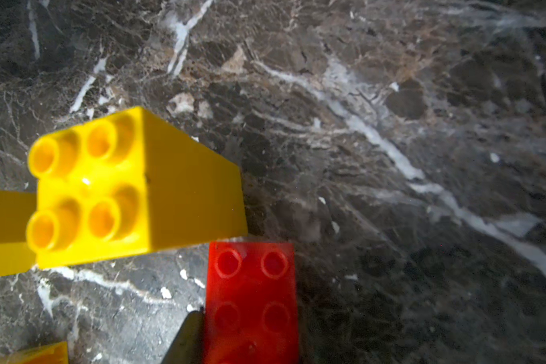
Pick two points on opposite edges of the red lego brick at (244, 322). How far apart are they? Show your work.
Physical size ≈ 2.9 cm
Endpoints: (205, 322), (297, 322)
Size in pixels = 297 - 205 = 92 px
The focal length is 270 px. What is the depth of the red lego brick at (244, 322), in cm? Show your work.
Distance = focal length * physical size / size in pixels = 270 * 2.9 / 92 = 8.5 cm
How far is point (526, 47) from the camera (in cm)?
11.0
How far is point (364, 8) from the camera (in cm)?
13.1
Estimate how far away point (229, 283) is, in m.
0.091
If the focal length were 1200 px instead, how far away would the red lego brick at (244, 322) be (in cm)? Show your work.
Distance = focal length * physical size / size in pixels = 1200 * 2.9 / 92 = 37.8 cm
